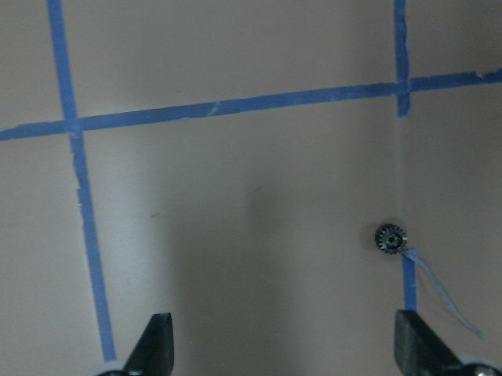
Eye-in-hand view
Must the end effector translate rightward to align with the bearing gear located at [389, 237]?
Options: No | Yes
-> Yes
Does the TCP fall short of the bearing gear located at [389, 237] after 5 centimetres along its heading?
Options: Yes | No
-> Yes
